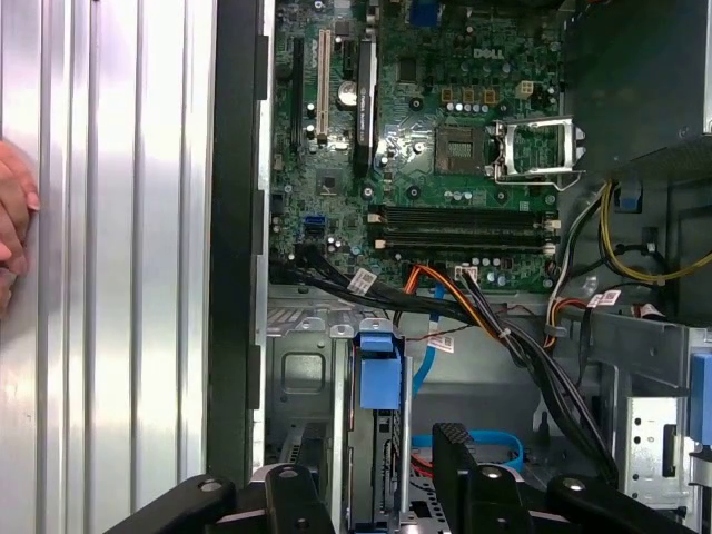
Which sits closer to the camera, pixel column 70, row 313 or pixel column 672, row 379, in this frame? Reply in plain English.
Out of pixel column 70, row 313 and pixel column 672, row 379, closest to the camera is pixel column 672, row 379.
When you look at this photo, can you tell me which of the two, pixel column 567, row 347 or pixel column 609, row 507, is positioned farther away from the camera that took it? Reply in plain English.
When pixel column 567, row 347 and pixel column 609, row 507 are compared by camera distance, the farther is pixel column 567, row 347.
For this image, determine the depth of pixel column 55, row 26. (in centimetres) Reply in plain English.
From the lens, pixel column 55, row 26 is about 37.9 centimeters away.
